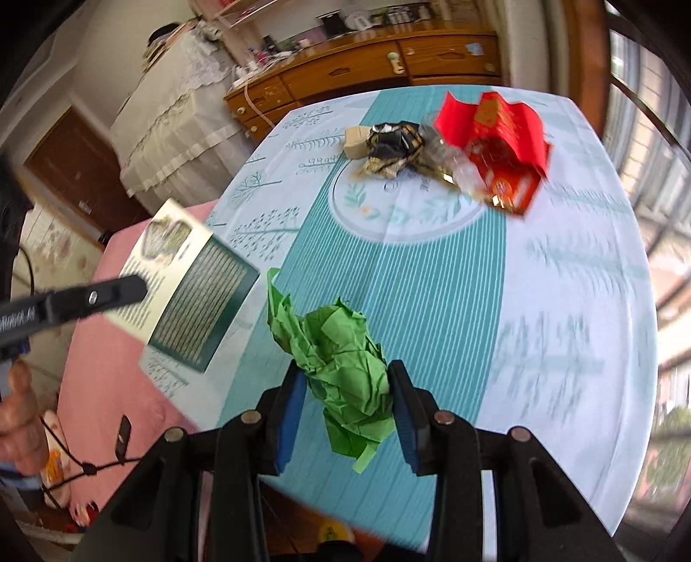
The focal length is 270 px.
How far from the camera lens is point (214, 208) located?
43.1 centimetres

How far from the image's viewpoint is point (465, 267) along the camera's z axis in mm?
213

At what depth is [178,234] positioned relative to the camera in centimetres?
15.2

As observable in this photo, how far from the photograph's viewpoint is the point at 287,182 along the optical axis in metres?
0.369

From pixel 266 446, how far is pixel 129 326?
135 millimetres

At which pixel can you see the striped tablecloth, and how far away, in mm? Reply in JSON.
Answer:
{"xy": [415, 294], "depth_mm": 221}

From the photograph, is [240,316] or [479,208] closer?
[479,208]

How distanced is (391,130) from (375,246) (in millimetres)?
131

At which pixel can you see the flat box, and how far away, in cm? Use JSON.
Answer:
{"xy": [190, 298], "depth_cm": 16.1}

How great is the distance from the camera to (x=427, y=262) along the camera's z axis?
229mm

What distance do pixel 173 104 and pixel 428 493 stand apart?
5.594 ft

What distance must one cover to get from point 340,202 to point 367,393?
254mm

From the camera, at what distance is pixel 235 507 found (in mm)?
43

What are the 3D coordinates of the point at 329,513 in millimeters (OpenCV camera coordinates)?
(-14, 177, 164)

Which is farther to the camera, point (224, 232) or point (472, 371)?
point (224, 232)

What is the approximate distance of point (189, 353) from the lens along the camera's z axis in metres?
0.163

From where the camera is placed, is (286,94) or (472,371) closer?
(472,371)

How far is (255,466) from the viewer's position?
6.5 centimetres

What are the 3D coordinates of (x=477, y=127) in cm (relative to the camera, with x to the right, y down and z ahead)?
(12.2, -15.9, 18.8)
